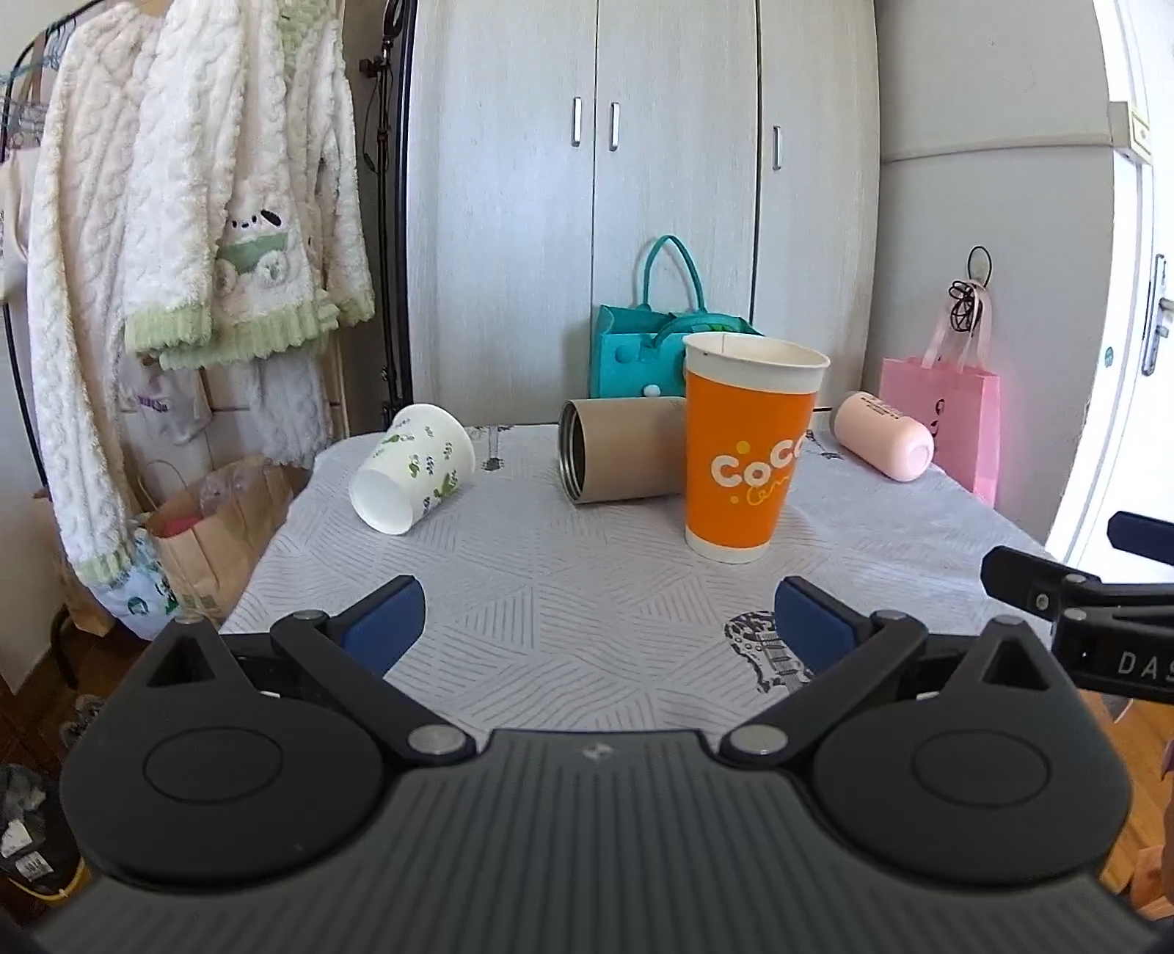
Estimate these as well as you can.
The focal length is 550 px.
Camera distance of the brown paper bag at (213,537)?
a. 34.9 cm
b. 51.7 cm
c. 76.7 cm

c

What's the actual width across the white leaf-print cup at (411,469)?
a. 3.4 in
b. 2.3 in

b

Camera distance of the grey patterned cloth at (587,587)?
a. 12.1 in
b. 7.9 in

a

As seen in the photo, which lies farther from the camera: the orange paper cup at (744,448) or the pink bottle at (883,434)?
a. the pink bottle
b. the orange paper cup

a

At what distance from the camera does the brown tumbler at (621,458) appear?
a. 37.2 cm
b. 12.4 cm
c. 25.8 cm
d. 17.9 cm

a

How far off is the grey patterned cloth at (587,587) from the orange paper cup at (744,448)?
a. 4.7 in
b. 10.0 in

a

